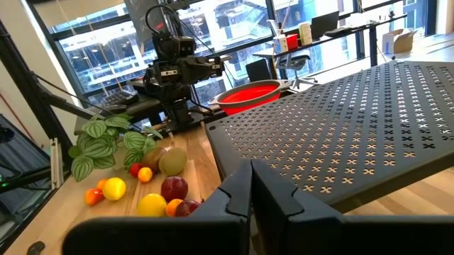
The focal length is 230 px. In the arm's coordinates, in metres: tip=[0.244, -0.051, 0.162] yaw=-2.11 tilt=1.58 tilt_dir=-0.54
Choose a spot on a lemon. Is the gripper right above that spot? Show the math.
Lemon: at (152, 205)
Going straight down, the gripper lands at: (276, 242)
Offset right in the image ~ -0.189 m
Offset up in the image ~ 0.213 m
Image right, in the arm's axes = (cos(yaw), sin(yaw)) = (cos(-2.11), sin(-2.11)) = (-0.513, -0.858)
Image up, in the arm's axes = (-sin(yaw), cos(yaw)) = (0.858, -0.513)
Move = offset right * image right + offset up * image up = -0.189 * (-0.513, -0.858) + 0.213 * (0.858, -0.513) = (0.280, 0.053) m
Goal = tip + move = (0.244, -0.051) + (0.280, 0.053) = (0.524, 0.002) m
Length of the move = sqrt(0.280**2 + 0.053**2) = 0.285 m
Lined up (within 0.02 m)? 0.285 >= 0.02, so no
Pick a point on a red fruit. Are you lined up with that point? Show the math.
Red fruit: at (174, 187)
Going straight down, the gripper lands at: (276, 242)
Offset right in the image ~ -0.160 m
Offset up in the image ~ 0.252 m
Image right, in the arm's axes = (cos(yaw), sin(yaw)) = (cos(-2.11), sin(-2.11)) = (-0.513, -0.858)
Image up, in the arm's axes = (-sin(yaw), cos(yaw)) = (0.858, -0.513)
Move = offset right * image right + offset up * image up = -0.160 * (-0.513, -0.858) + 0.252 * (0.858, -0.513) = (0.298, 0.008) m
Goal = tip + move = (0.244, -0.051) + (0.298, 0.008) = (0.542, -0.043) m
Length of the move = sqrt(0.298**2 + 0.008**2) = 0.298 m
Lined up (within 0.02 m)? 0.298 >= 0.02, so no
